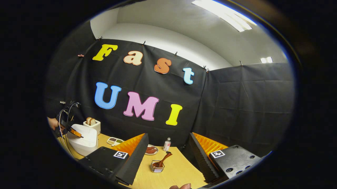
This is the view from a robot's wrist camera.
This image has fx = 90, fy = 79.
[request] Give me the range from the camera to point (x=179, y=65). Report lengths in mm. Just the number.
[reply] 1104
[request] I want to know how far point (x=108, y=96) is from the camera. Report lengths in mm. Just the number.
[reply] 755
[request] What's the depth to point (x=135, y=127)? Report lengths in mm. Just the number.
[reply] 833
[request] Depth estimate for point (x=142, y=46), please. Report lengths in mm. Just the number.
[reply] 918
